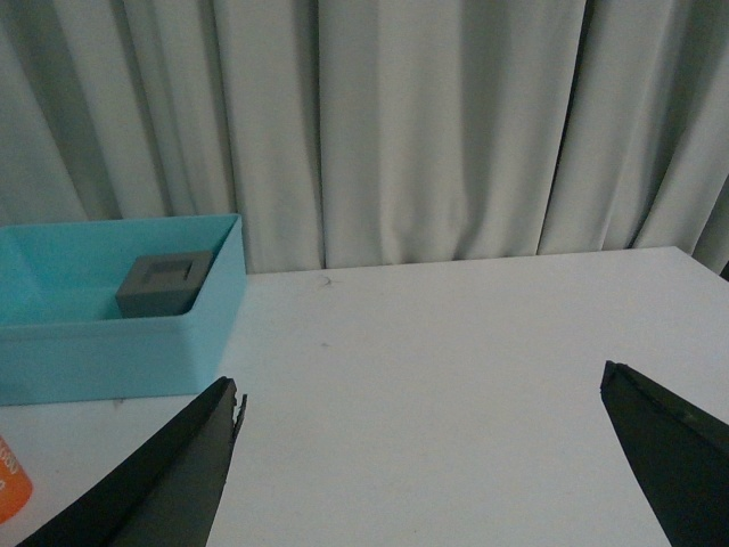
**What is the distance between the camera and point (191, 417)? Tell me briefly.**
Looks like 8.3 cm.

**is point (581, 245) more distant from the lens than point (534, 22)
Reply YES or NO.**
YES

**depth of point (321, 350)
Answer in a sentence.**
It's 52.0 cm away.

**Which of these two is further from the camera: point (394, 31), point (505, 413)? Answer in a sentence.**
Point (394, 31) is further away.

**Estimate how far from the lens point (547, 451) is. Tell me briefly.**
Estimated at 39.4 cm.

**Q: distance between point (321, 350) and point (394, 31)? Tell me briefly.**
About 36.8 cm apart.

